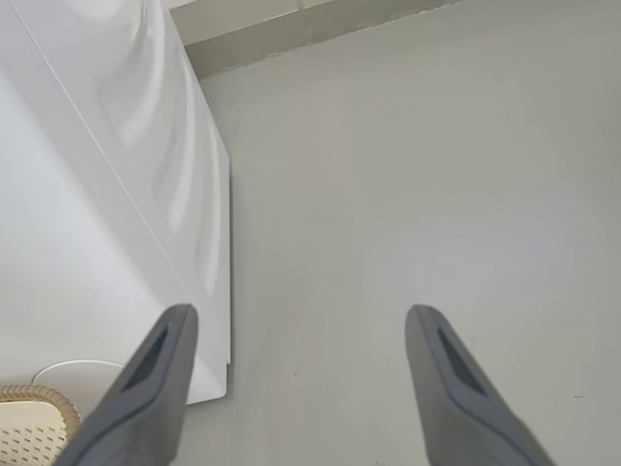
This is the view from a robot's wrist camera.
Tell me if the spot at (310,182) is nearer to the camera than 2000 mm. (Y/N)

Y

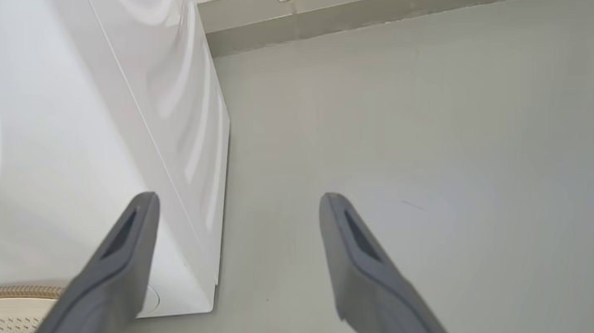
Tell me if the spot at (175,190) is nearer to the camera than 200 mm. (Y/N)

N

